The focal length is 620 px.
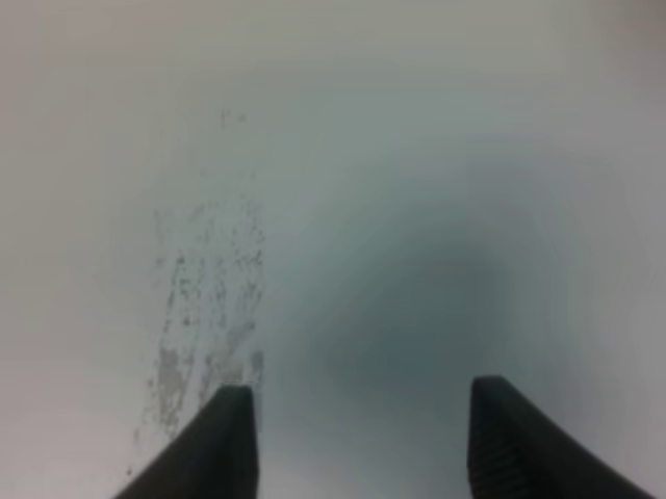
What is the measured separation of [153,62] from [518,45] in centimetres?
18.9

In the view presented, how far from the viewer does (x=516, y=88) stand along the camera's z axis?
0.330m

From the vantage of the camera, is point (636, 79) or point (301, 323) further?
point (636, 79)

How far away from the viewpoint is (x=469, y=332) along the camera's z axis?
296 millimetres

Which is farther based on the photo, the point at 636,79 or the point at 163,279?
the point at 636,79

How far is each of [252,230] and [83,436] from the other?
0.114 metres

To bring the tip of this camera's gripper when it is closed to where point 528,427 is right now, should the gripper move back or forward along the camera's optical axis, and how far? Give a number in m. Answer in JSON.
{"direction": "back", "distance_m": 0.025}

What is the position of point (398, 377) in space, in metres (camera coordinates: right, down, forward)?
(0.030, 0.057, 0.287)

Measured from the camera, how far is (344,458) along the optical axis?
0.277 meters

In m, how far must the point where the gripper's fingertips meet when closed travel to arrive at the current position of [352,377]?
0.167

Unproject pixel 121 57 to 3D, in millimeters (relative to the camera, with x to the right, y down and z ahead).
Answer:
(-101, -95, 305)

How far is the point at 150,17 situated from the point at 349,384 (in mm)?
203

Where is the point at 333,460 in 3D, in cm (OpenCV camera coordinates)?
(0.1, 9.0, 27.6)

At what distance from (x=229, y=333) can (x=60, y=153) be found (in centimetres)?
11.4

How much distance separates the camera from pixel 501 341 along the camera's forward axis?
29.7cm

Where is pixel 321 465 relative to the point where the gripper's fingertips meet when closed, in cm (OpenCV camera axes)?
(-0.9, 6.2, 15.5)

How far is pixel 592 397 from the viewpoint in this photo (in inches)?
11.67

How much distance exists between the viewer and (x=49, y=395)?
267mm

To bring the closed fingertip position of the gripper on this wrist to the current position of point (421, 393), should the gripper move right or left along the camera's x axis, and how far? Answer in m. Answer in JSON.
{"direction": "right", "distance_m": 0.037}

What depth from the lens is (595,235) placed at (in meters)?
0.316

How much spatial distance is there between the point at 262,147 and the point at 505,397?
22.1 cm

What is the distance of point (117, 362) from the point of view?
27.3 centimetres

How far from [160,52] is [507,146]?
0.586ft

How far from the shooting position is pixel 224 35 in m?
0.314

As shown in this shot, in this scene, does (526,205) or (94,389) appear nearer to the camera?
(94,389)
